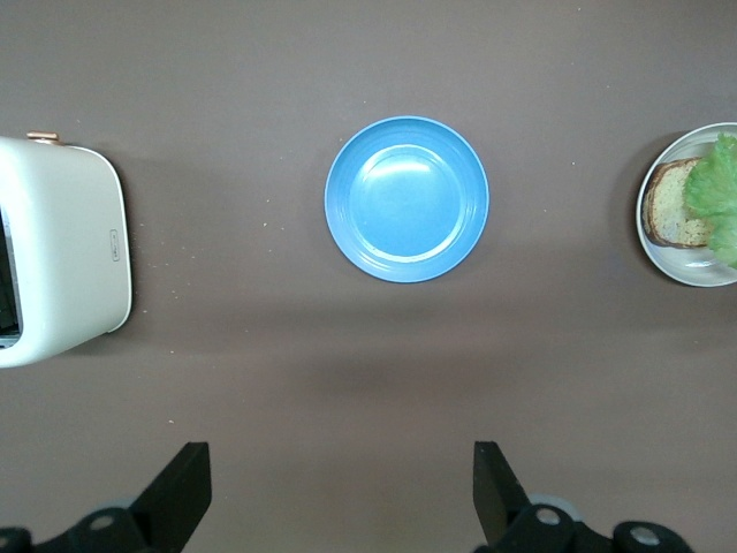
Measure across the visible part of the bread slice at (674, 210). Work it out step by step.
Physical size ~ 10.6 cm
Edge pixels: (666, 164), (681, 248)
Size in pixels = sqrt((681 - 666)**2 + (248 - 164)**2) = 85 px
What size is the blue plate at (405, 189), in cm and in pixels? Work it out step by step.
Physical size ~ 20.0 cm
Edge pixels: (407, 116), (407, 281)
Size in pixels = 281 - 116 = 165 px
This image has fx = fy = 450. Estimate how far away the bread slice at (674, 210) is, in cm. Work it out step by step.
Depth = focal length * physical size / size in pixels = 450 * 10.6 / 85 = 56.1 cm
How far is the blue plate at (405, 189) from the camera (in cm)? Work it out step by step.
Depth = focal length * physical size / size in pixels = 450 * 20.0 / 165 = 54.5 cm
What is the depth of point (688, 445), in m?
0.62
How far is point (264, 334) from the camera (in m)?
0.60
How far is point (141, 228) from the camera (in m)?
0.57
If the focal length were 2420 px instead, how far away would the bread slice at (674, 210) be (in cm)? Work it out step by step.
Depth = focal length * physical size / size in pixels = 2420 * 10.6 / 85 = 301.8 cm
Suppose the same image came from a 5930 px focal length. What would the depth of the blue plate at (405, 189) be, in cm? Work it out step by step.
Depth = focal length * physical size / size in pixels = 5930 * 20.0 / 165 = 718.8 cm
